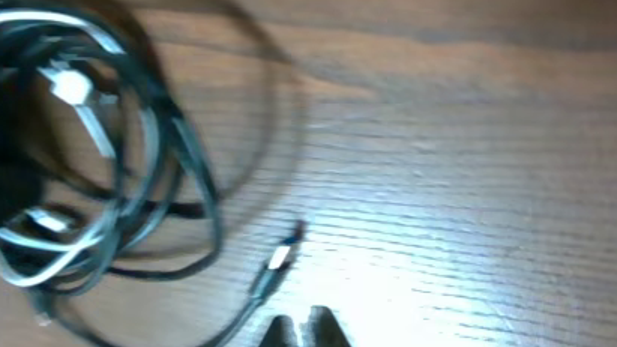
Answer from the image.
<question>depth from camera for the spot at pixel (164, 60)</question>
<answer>About 8.6 inches.</answer>
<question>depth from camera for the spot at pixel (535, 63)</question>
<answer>About 6.6 inches.</answer>
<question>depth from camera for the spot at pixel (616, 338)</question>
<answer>About 7.0 inches.</answer>
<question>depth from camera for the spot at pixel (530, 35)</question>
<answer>About 6.6 inches.</answer>
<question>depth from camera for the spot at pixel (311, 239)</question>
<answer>About 8.3 inches.</answer>
